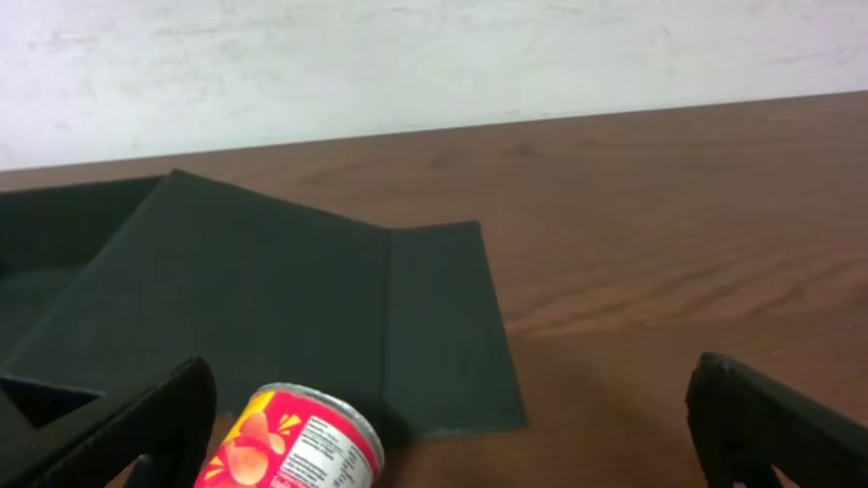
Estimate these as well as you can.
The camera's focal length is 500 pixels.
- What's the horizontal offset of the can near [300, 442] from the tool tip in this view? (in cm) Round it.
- 6 cm left.
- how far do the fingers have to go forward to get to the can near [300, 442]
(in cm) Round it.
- 6 cm.
